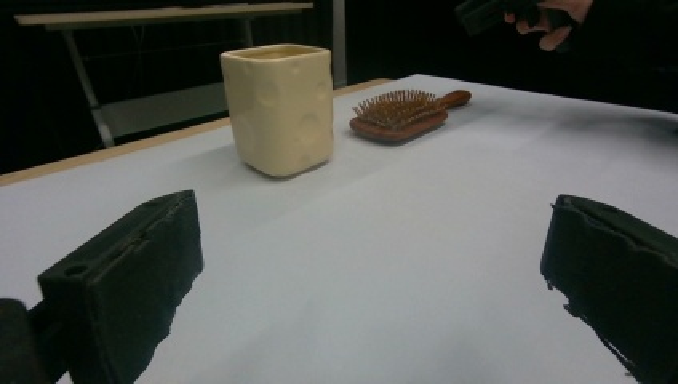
(1) Tell me how far into the scene pixel (642, 309) sits, measured from the camera. Roughly is fine. Use a full sentence.
Solution: Along the camera's viewing axis, pixel (642, 309) is 66mm out.
(2) Along the optical axis, what's the offset from pixel (424, 367) to the cup at (280, 109)? Roughly is fine. Use a full sentence.
Solution: From the camera, the cup at (280, 109) is more distant than pixel (424, 367) by 132mm.
(3) Checking: how far is pixel (85, 284) from my camera right now? Roughly is fine. Use a full sentence.
Solution: Pixel (85, 284) lies at roughly 55mm from the camera.
(4) Pixel (435, 212): less than 500mm from camera?
Solution: Yes
(5) depth from camera for pixel (578, 133)
Roughly is fine. Use a full sentence.
Solution: Measured from the camera, pixel (578, 133) is 420mm away.
(6) Depth to pixel (315, 354), please. Roughly is fine. Use a full sentence.
Solution: In this image, the depth of pixel (315, 354) is roughly 174mm.
(7) how far is it pixel (424, 367) to the cup at (280, 109)
Roughly is fine. Use a full sentence.
Solution: The Euclidean distance from pixel (424, 367) to the cup at (280, 109) measures 224mm.
